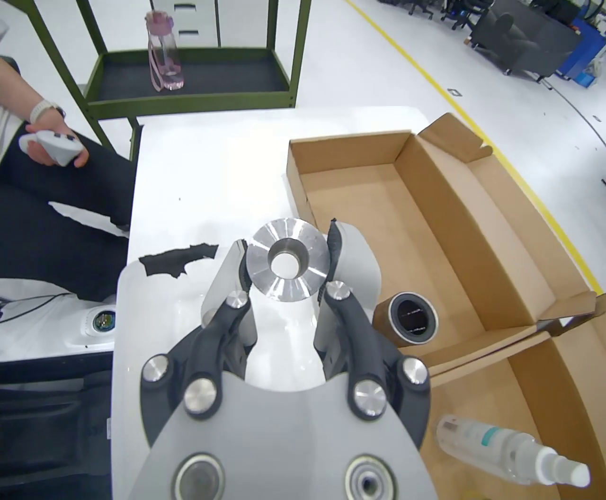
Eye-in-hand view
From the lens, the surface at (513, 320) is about 10 inches away.
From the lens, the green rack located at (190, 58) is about 33 inches away.
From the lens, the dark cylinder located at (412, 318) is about 9 inches away.
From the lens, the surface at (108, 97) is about 27 inches away.
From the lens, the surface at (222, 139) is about 16 inches away.
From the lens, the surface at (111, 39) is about 64 inches away.
